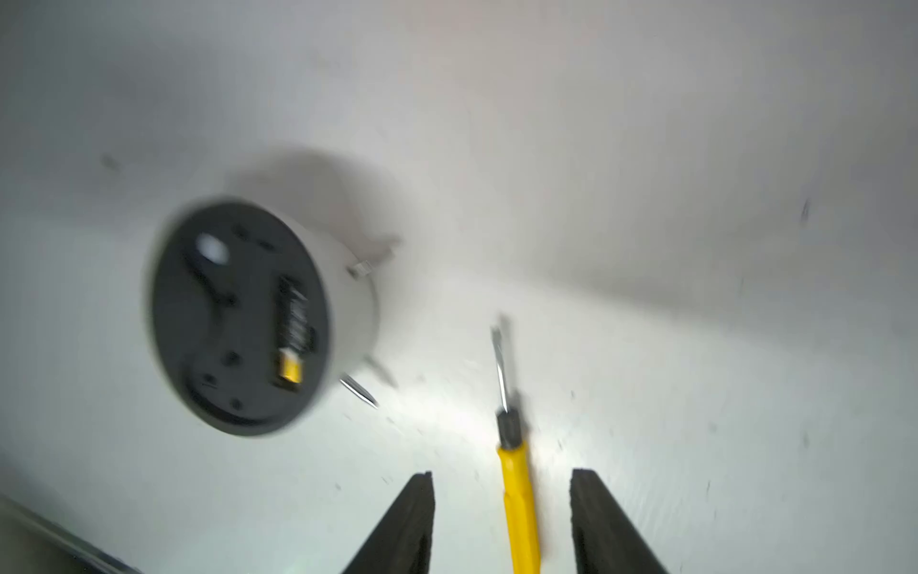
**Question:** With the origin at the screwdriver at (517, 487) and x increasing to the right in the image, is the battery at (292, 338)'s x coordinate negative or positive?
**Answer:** negative

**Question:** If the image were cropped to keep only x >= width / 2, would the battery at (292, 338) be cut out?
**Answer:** yes

